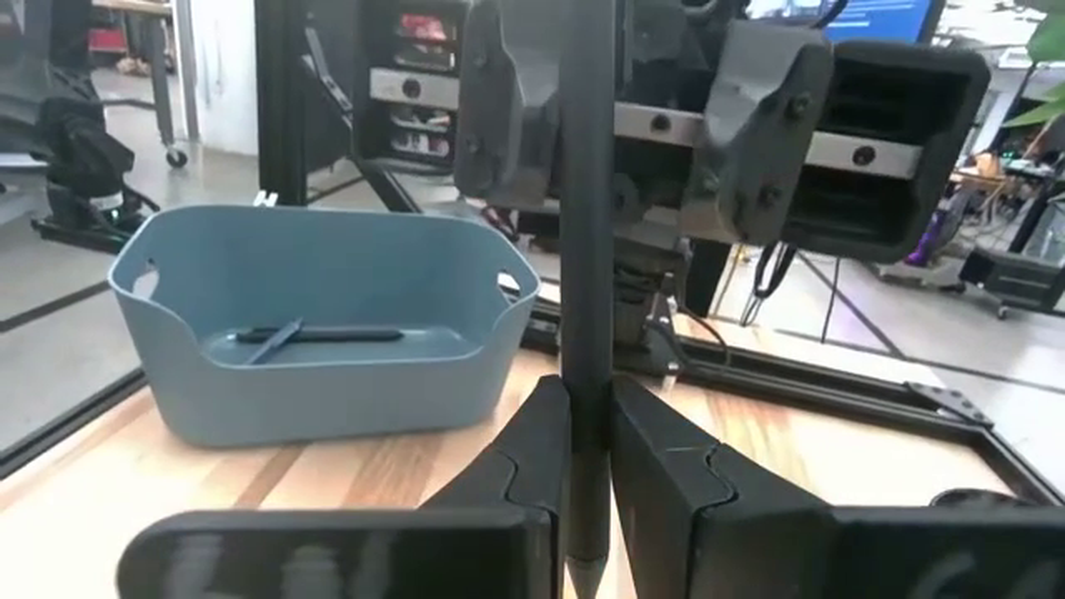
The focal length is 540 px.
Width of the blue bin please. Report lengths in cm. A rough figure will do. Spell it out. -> Twenty-four centimetres
